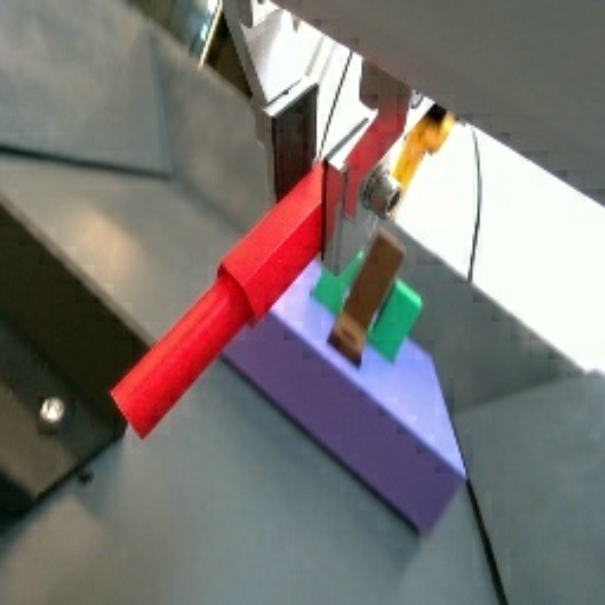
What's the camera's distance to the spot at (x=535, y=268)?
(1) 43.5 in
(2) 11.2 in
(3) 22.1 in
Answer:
(1) 43.5 in
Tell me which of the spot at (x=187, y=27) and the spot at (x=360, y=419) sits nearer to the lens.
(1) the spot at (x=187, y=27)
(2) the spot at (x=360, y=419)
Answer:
(2) the spot at (x=360, y=419)
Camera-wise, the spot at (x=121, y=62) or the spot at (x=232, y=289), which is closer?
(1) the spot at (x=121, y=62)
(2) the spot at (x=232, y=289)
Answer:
(2) the spot at (x=232, y=289)
